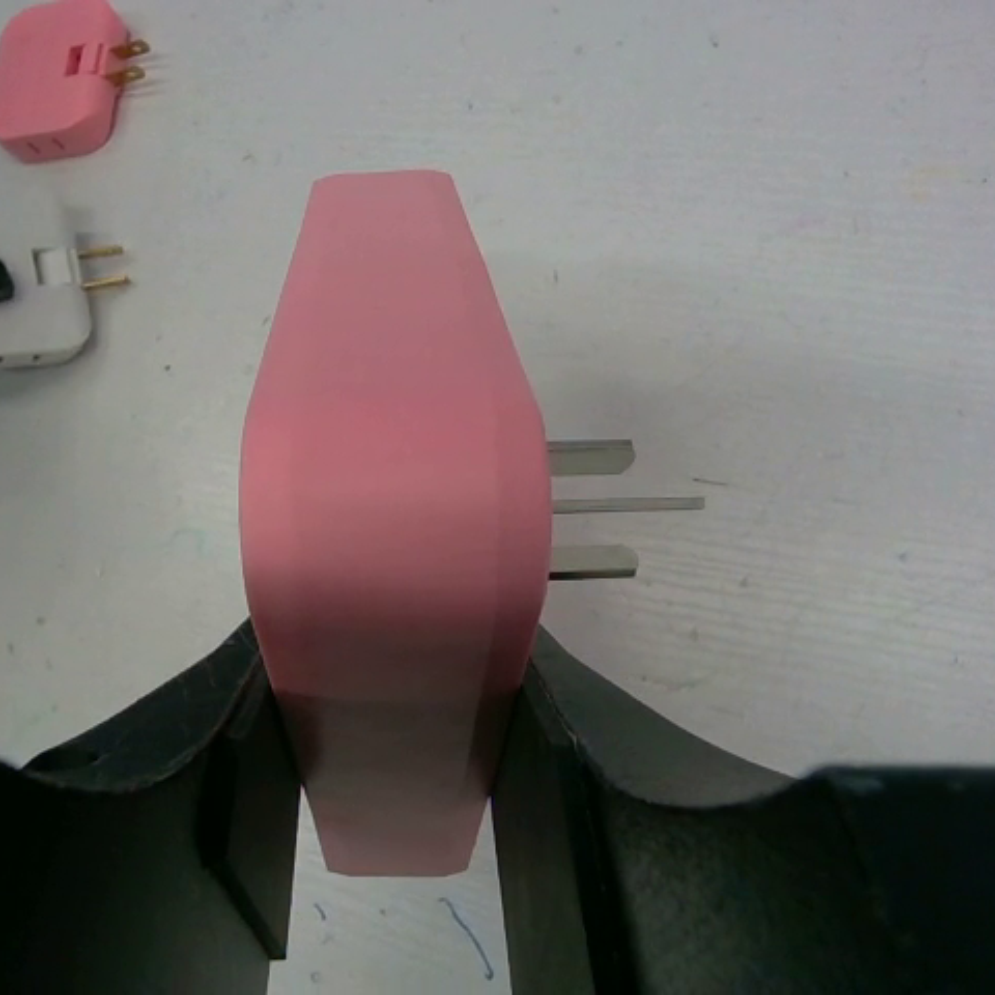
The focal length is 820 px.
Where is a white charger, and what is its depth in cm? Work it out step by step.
Pixel: (11, 222)
Edge pixels: (17, 185), (17, 365)
Size in pixels = 365 − 185 = 180 px
True size ≈ 6.7 cm
Distance from the camera = focal length × true size / size in pixels = 820 × 6.7 / 180 = 30.5 cm
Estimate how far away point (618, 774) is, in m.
0.073
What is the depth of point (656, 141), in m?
0.260
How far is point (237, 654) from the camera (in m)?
0.111
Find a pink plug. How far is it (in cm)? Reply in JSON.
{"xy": [63, 73], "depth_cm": 32.7}
